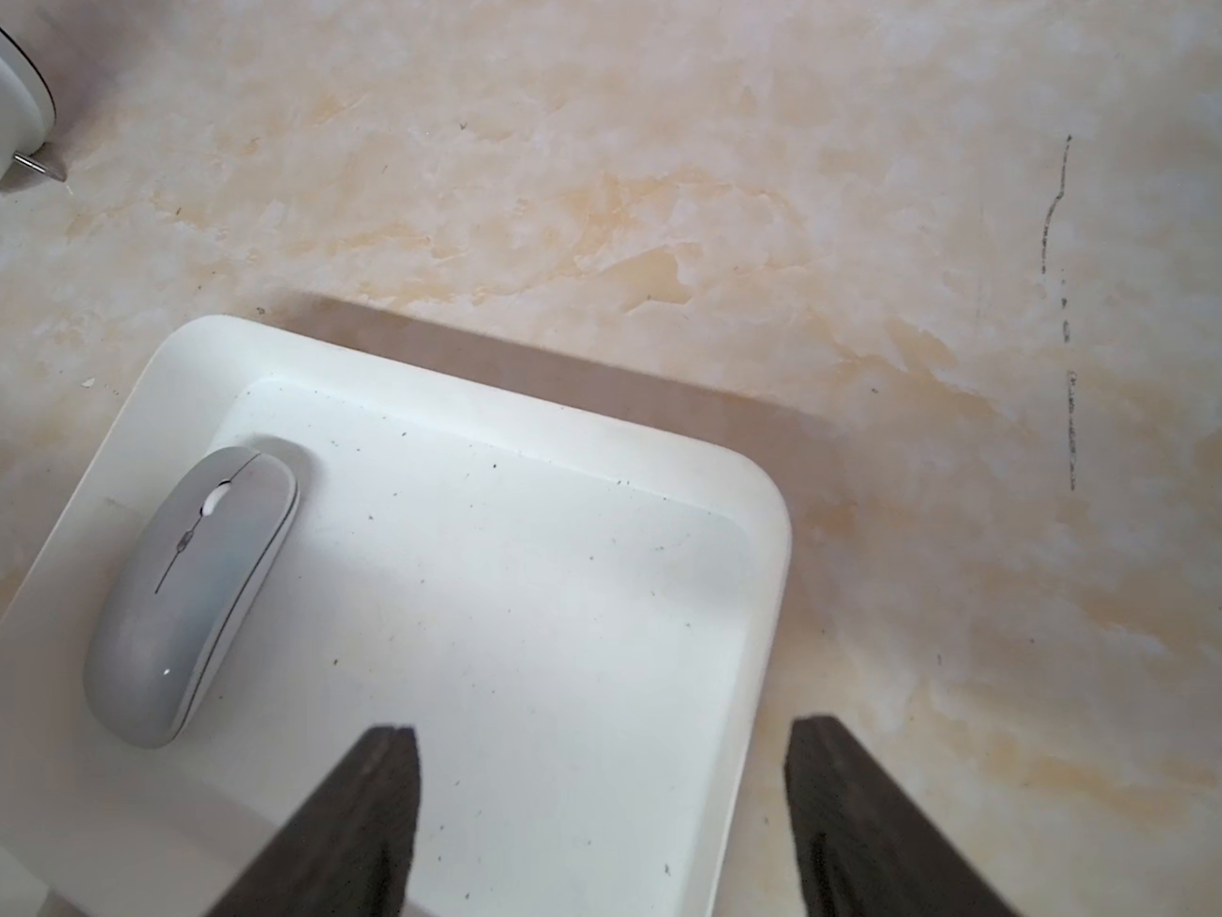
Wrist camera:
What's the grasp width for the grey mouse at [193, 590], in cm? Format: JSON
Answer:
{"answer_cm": 5.3}
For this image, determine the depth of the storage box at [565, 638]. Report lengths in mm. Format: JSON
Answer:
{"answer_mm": 234}
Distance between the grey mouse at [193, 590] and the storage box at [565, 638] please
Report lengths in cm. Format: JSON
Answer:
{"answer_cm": 14.5}
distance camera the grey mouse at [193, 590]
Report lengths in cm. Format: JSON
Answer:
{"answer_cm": 24.5}
